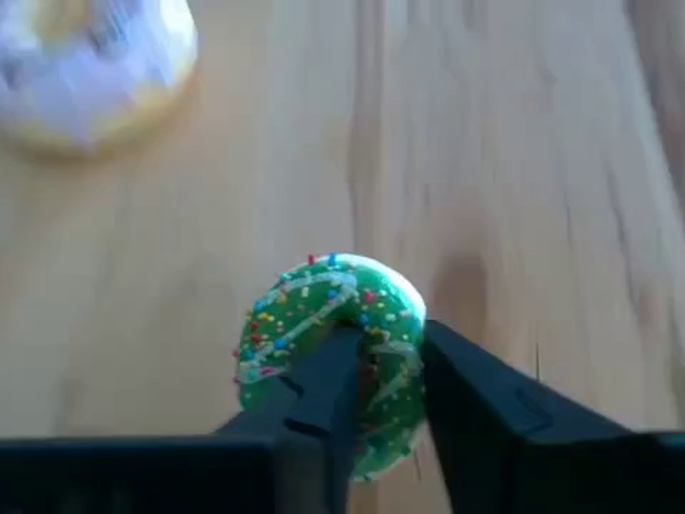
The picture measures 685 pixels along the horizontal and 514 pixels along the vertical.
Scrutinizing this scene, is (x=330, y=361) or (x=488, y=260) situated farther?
(x=488, y=260)

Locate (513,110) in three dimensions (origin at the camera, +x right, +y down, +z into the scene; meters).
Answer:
(0.061, -0.052, 0.165)

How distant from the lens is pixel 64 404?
0.477 ft

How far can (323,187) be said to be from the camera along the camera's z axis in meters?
0.163

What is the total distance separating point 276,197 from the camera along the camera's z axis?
0.165 metres

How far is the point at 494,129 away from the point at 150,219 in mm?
126

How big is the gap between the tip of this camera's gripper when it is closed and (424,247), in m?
0.048

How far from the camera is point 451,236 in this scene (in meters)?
0.149

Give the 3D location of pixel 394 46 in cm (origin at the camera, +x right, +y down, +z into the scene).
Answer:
(2.1, -8.4, 18.6)

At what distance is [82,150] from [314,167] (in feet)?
0.302

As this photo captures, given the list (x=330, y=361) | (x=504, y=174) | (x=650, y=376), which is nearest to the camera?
(x=330, y=361)

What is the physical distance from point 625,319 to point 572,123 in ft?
0.230

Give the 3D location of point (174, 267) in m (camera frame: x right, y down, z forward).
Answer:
(-0.057, 0.004, 0.159)

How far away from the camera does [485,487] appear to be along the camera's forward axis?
68 mm

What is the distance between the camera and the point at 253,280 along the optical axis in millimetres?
153

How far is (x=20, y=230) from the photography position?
0.175 metres

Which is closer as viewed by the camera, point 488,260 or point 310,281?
point 310,281

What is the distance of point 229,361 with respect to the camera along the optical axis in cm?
14.3

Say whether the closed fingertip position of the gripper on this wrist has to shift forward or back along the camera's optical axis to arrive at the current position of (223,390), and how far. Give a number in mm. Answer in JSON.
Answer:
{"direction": "forward", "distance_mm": 31}

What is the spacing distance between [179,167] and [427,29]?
11.2 cm

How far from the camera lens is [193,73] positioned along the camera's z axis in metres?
0.196

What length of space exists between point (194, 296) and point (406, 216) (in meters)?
0.074

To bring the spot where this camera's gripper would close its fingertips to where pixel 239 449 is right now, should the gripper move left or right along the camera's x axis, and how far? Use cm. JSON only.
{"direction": "left", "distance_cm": 2.1}

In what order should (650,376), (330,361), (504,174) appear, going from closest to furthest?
1. (330,361)
2. (650,376)
3. (504,174)

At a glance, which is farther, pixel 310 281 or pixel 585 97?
pixel 585 97

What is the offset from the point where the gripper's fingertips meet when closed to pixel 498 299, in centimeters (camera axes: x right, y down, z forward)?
(3.4, -0.6, 3.0)
